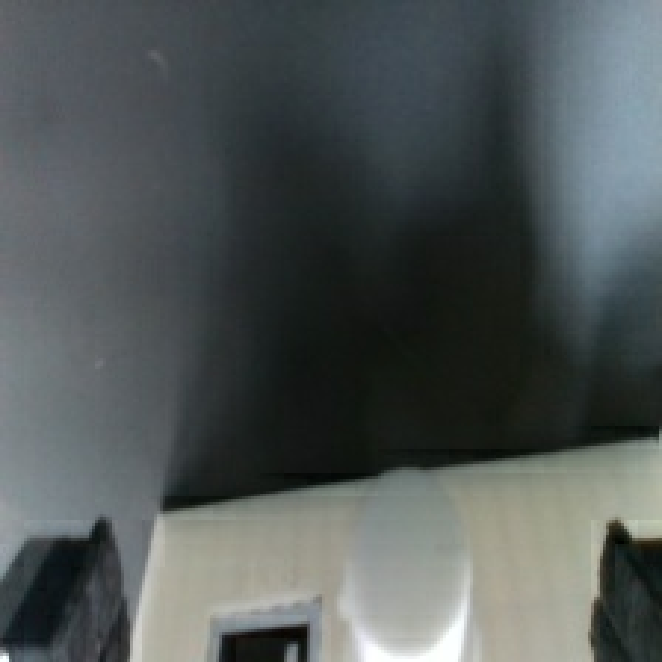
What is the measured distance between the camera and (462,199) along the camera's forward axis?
0.289 ft

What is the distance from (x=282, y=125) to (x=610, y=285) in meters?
0.068

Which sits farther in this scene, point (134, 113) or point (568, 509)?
point (568, 509)

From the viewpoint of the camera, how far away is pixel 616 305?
0.320 ft

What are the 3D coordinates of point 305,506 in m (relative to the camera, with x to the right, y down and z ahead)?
(-0.007, 0.025, 0.117)

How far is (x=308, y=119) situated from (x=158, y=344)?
0.147ft

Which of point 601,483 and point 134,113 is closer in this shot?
point 134,113

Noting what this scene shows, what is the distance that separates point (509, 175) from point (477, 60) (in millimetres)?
15

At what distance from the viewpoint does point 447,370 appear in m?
0.104

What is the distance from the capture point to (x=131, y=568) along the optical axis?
0.120 m

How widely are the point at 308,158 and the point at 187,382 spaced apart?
4.3 centimetres

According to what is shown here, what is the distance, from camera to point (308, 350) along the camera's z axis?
102mm

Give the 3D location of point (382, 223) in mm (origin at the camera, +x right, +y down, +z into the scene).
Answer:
(9, -11, 90)

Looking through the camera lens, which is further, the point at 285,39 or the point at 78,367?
the point at 78,367

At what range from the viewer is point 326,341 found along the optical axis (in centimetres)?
10.1

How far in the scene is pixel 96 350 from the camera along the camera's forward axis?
3.99 inches

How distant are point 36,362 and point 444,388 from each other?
9.0 centimetres

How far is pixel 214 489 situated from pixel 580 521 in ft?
0.283

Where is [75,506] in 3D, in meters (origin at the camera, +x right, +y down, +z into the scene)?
(-0.067, 0.026, 0.121)

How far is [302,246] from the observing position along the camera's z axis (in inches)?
3.60

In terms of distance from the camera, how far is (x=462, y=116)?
82mm
